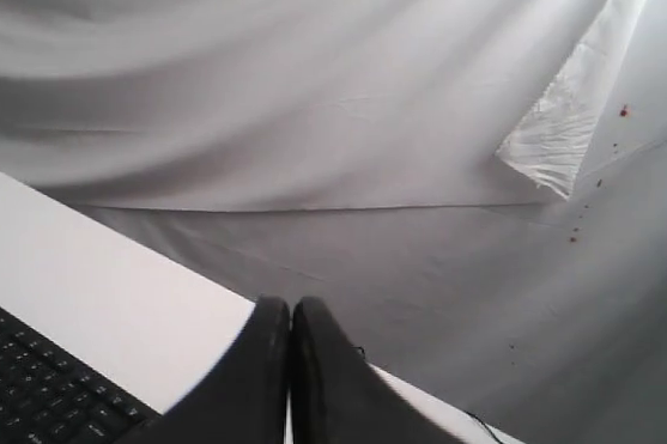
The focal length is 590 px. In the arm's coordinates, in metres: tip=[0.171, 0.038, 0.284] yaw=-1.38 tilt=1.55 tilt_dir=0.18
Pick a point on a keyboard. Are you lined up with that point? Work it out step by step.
Keyboard: at (0, 403)
Going straight down, the gripper lands: below the image
Gap right in the image ≈ -0.144 m
Gap up in the image ≈ 0.286 m
Image right, in the arm's axes = (cos(yaw), sin(yaw)) = (cos(-1.38), sin(-1.38)) = (0.190, -0.982)
Image up, in the arm's axes = (-sin(yaw), cos(yaw)) = (0.982, 0.190)
Move = gap right × image right + gap up × image up = -0.144 × (0.190, -0.982) + 0.286 × (0.982, 0.190) = (0.253, 0.196) m
Goal = tip + move = (0.171, 0.038) + (0.253, 0.196) = (0.424, 0.234) m
Length of the move = √(0.253² + 0.196²) = 0.320 m
Lined up (within 0.02 m)? 0.320 ≥ 0.02, so no
